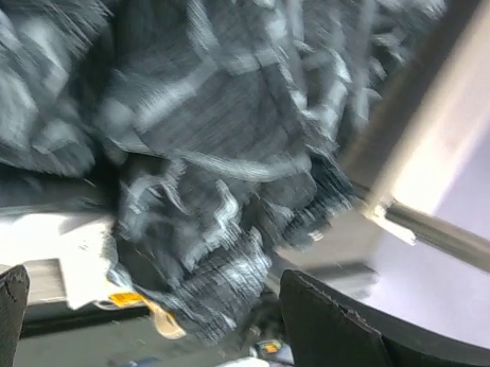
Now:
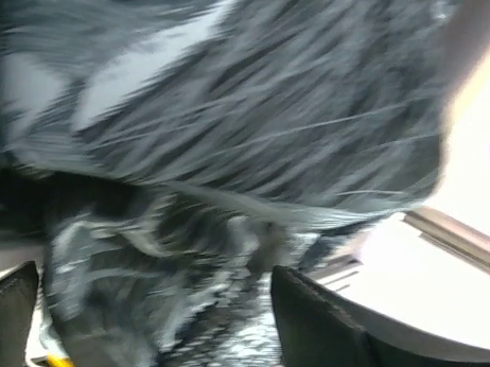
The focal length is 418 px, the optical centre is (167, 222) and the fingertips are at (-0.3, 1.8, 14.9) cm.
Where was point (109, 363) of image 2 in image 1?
[156, 274]
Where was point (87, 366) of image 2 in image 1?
[141, 278]
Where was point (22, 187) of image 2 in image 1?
[103, 174]
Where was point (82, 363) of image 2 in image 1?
[138, 276]
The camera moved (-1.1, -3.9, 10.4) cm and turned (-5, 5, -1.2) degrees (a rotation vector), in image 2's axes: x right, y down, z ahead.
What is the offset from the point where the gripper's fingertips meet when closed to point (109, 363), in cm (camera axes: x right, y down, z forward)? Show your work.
Same point in image 1: (156, 274)
Lens distortion: small
Corrected for the turn = (156, 274) rotated by (5, -5, 1.2) degrees = (119, 237)
Disparity in y = 237 - 363 = -126 px
Pixels from centre = 237 - 222 = 15 px
Depth = (focal length * move down - pixels from centre * move ahead) / disparity = (418 * (-3.9) - 15 * 10.4) / (-126) = (-1630.2 - 156) / (-126) = -1786.2 / (-126) = 14.2 cm
Right of the camera = (x - centre x) * depth / focal length = (109 - 167) * 14.2 / 418 = -2.0 cm
Down from the camera = (y - centre y) * depth / focal length = (363 - 222) * 14.2 / 418 = 4.8 cm
From the fingertips = (right, down, depth) - fingertips = (-2.0, 4.8, 14.2) - (-0.3, 1.8, 14.9) = (-1.7, 3.0, -0.7) cm
Between the fingers? maybe
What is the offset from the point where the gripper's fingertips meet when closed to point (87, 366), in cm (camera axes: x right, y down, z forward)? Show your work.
Same point in image 1: (141, 278)
Lens distortion: small
Corrected for the turn = (141, 278) rotated by (5, -5, 1.2) degrees = (104, 241)
Disparity in y = 241 - 366 = -125 px
Pixels from centre = 241 - 222 = 19 px
Depth = (focal length * move down - pixels from centre * move ahead) / disparity = (418 * (-3.9) - 19 * 10.4) / (-125) = (-1630.2 - 197.6) / (-125) = -1827.8 / (-125) = 14.6 cm
Right of the camera = (x - centre x) * depth / focal length = (87 - 167) * 14.6 / 418 = -2.8 cm
Down from the camera = (y - centre y) * depth / focal length = (366 - 222) * 14.6 / 418 = 5.0 cm
From the fingertips = (right, down, depth) - fingertips = (-2.8, 5.0, 14.6) - (-0.3, 1.8, 14.9) = (-2.5, 3.2, -0.3) cm
Between the fingers? no
